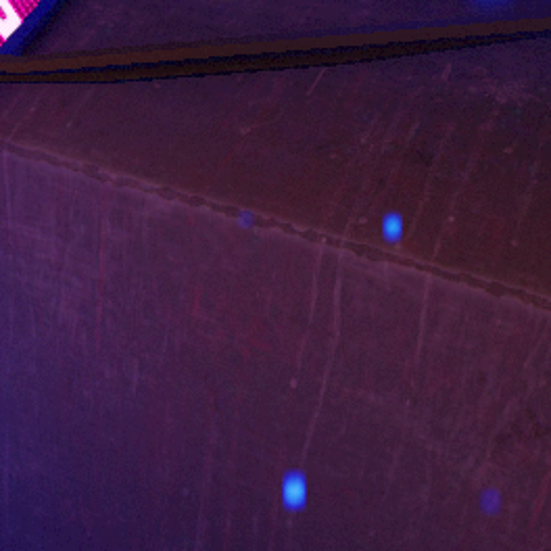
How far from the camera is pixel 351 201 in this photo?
420 centimetres

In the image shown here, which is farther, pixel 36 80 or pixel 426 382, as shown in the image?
pixel 426 382

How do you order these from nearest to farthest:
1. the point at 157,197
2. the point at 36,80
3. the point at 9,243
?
1. the point at 36,80
2. the point at 157,197
3. the point at 9,243

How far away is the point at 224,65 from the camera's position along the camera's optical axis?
1.56 m

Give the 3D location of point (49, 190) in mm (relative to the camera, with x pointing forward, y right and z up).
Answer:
(5198, -1620, 587)

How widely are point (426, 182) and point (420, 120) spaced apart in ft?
1.75

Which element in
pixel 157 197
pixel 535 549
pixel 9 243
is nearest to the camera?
pixel 535 549

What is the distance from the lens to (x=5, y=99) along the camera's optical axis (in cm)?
565

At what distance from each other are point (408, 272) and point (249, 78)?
2.08 meters

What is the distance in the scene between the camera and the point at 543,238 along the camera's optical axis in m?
3.69

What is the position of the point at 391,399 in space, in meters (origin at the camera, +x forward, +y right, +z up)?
(4.06, 0.73, -0.78)

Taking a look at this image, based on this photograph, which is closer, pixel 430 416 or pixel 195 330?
pixel 430 416

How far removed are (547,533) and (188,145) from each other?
3.46 m

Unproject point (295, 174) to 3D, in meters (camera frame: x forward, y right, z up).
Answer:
(4.45, 0.15, 0.64)

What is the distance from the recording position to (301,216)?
13.9ft

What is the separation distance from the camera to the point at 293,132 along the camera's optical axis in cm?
466

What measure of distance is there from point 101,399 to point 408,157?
3.01 metres

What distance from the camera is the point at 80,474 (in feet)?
18.7

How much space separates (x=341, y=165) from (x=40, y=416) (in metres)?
3.36

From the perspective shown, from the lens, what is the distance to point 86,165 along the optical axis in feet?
16.4

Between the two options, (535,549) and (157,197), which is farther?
(157,197)

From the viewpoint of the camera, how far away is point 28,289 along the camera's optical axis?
18.2ft

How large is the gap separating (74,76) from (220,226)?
2801 mm
